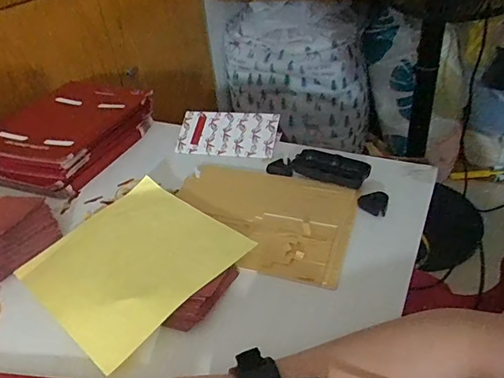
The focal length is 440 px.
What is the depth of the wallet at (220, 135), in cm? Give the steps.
Edge pixels: (179, 131), (278, 138)
Real size ≈ 17.2 cm
Size in the image = √((278 − 179)² + (138 − 131)²) = 99 px
Depth = focal length × real size / size in the image = 440 × 17.2 / 99 = 76.4 cm
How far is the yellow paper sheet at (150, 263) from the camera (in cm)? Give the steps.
Edge pixels: (68, 336), (207, 214)
Real size ≈ 22.1 cm
Size in the image = √((207 − 68)² + (336 − 214)²) = 185 px
Depth = focal length × real size / size in the image = 440 × 22.1 / 185 = 52.6 cm
